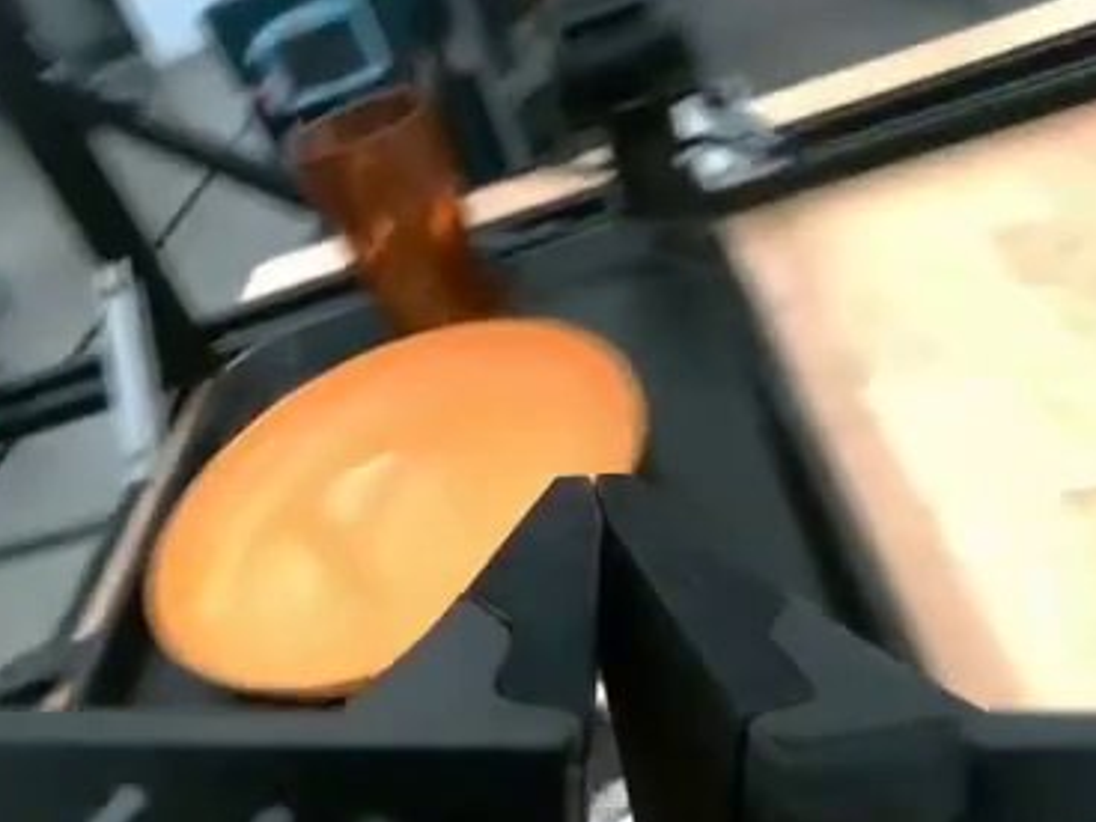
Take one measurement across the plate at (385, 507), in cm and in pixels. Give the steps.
Physical size ≈ 24.5 cm
Edges: (177, 660), (581, 332)
Size in pixels = sqrt((581 - 177)^2 + (660 - 332)^2) = 520 px
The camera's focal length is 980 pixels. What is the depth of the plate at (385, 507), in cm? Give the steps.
Depth = focal length * physical size / size in pixels = 980 * 24.5 / 520 = 46.2 cm
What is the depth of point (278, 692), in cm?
38.0
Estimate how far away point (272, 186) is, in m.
0.641
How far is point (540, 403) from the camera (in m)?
0.498
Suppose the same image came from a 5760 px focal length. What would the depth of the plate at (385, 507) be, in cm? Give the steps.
Depth = focal length * physical size / size in pixels = 5760 * 24.5 / 520 = 271.4 cm
